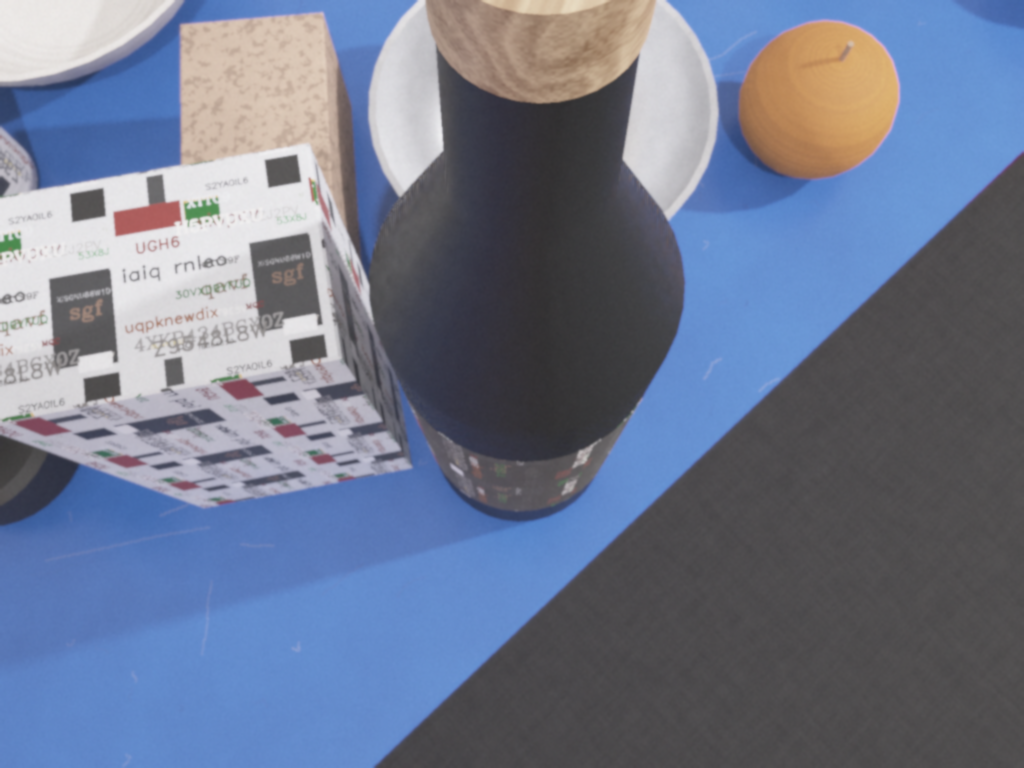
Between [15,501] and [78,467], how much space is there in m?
0.034

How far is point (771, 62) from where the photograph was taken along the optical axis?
0.380 m

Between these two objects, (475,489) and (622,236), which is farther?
(475,489)

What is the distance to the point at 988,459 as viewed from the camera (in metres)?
1.041

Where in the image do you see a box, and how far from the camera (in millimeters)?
(196, 331), 226 millimeters

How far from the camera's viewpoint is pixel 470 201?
0.147 metres

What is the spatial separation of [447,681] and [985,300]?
38.59 inches

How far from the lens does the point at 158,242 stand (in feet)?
0.761

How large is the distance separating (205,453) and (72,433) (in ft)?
0.177

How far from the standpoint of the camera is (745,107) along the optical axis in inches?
15.49

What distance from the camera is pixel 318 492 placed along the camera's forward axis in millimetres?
384

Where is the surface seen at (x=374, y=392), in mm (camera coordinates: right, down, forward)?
(-45, 3, 287)

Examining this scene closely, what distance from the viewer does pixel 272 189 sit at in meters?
0.236

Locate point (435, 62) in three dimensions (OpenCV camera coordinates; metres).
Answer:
(-0.035, -0.148, 0.405)

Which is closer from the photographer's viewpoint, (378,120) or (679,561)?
(378,120)

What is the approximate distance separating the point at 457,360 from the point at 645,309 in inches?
1.63

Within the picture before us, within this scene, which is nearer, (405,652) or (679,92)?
(405,652)

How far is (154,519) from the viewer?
1.250 feet
